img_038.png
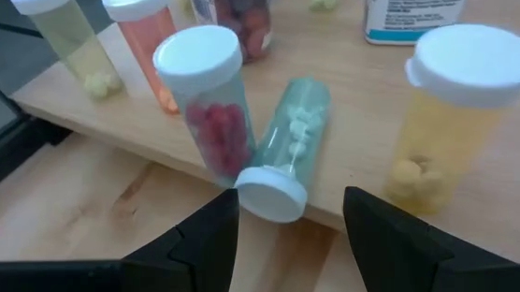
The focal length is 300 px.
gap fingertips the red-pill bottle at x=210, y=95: 4.7 cm
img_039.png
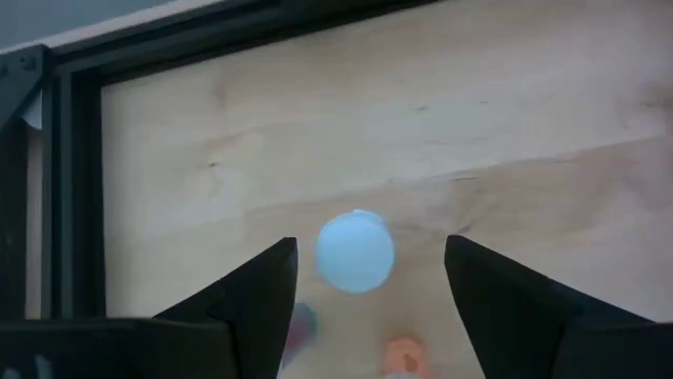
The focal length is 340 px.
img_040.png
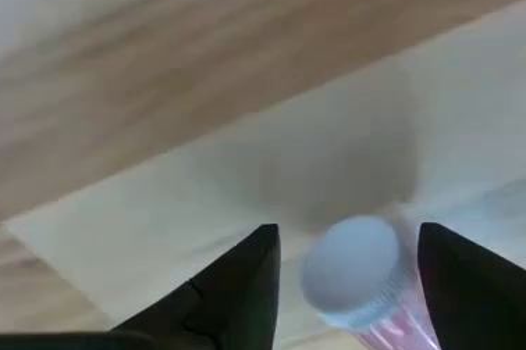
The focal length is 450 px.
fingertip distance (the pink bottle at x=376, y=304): 1.6 cm
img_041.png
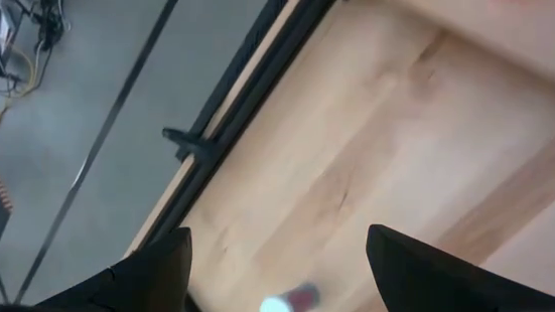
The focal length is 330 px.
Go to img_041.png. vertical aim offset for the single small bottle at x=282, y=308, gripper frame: Down 11.1 cm
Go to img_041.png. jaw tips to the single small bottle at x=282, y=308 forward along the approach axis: 9.6 cm
